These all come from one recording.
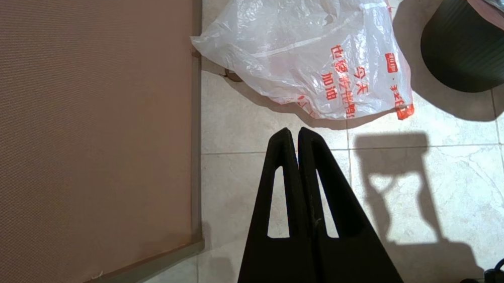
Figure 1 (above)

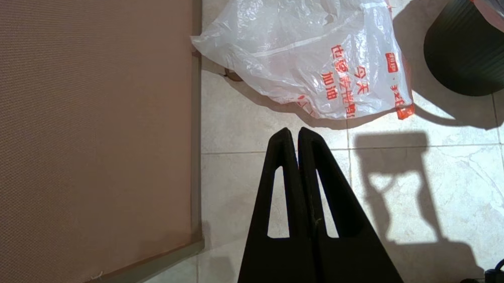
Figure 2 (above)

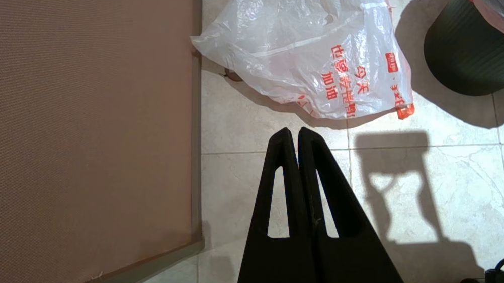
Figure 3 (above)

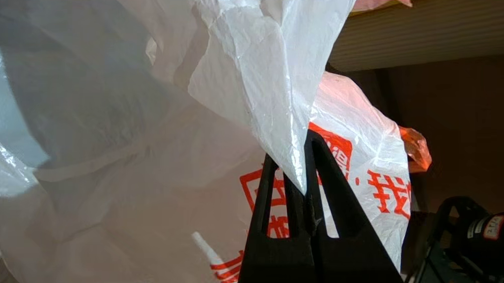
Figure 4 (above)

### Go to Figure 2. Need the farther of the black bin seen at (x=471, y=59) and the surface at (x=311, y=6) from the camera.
The surface at (x=311, y=6).

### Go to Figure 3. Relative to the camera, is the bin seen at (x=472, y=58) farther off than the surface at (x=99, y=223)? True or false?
True.

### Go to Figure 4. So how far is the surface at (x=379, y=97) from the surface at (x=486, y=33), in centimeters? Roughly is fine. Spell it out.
Fifty-nine centimetres.

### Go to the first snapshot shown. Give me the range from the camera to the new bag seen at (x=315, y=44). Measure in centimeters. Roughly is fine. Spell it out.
Sixty-one centimetres.

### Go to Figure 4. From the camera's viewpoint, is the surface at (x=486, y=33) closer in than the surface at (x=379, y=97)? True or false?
True.

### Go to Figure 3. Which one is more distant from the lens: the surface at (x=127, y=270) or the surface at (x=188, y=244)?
The surface at (x=188, y=244).

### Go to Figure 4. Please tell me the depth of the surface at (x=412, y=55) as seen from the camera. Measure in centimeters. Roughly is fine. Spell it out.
Sixty-four centimetres.

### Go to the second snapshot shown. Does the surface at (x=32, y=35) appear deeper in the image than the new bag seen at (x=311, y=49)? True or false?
False.

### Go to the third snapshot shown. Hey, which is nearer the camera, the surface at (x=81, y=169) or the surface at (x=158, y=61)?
The surface at (x=81, y=169).

